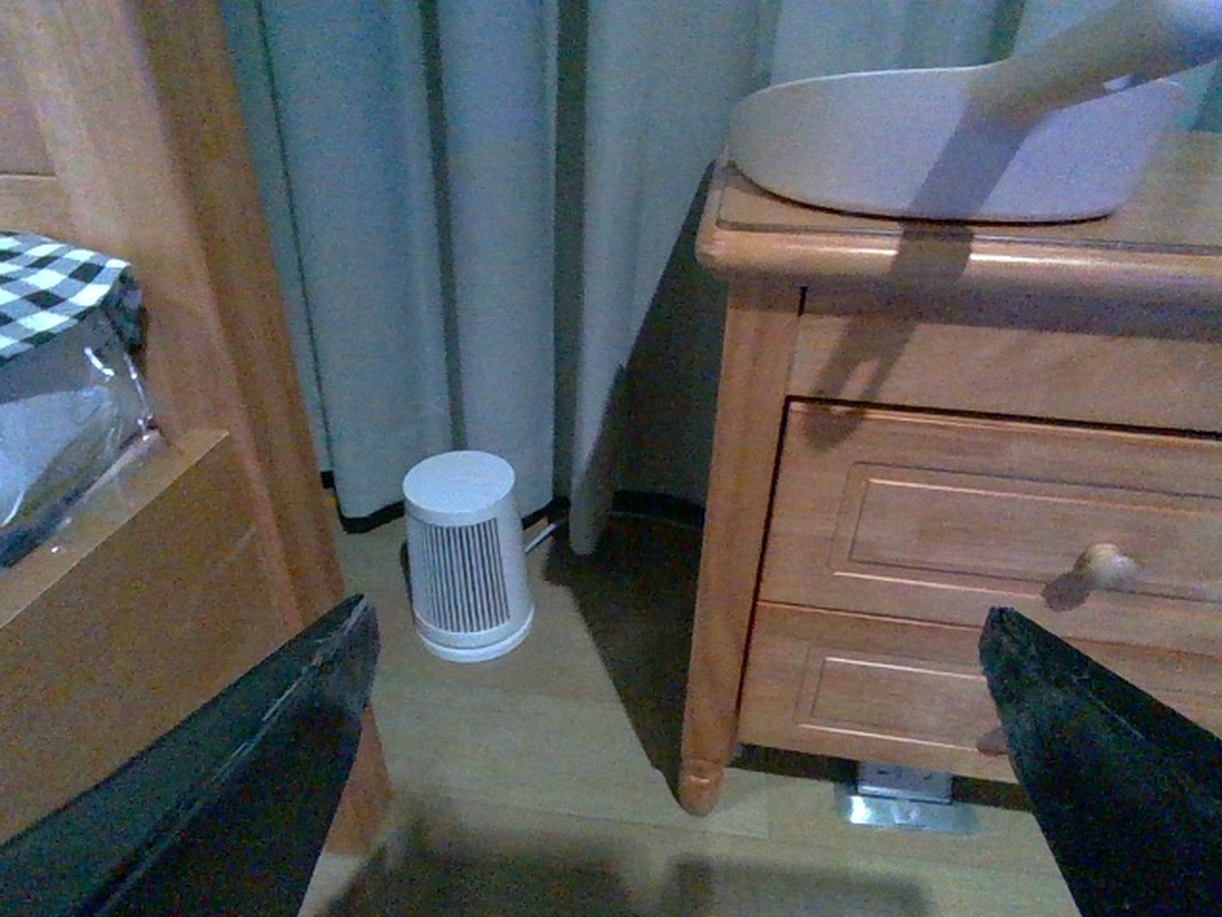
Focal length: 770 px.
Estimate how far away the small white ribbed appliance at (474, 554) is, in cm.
80.4
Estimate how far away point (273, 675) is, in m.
0.084
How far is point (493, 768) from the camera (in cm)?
68.8
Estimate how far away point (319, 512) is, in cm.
48.9
